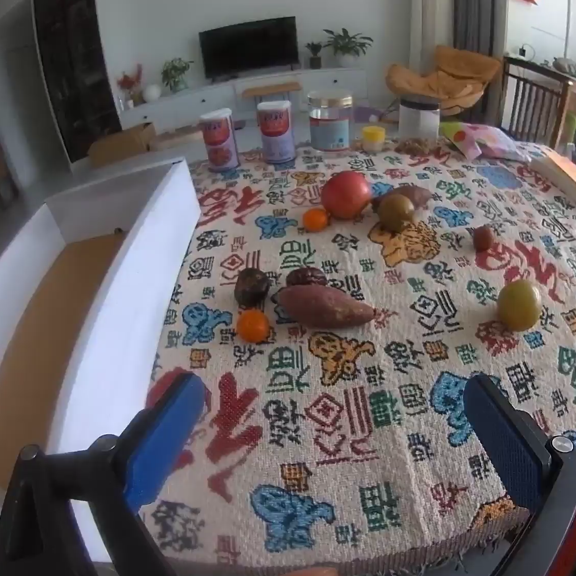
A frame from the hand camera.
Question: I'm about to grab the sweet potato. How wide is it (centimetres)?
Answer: 4.0

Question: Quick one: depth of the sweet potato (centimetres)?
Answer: 29.0

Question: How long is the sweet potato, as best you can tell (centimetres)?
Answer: 9.2

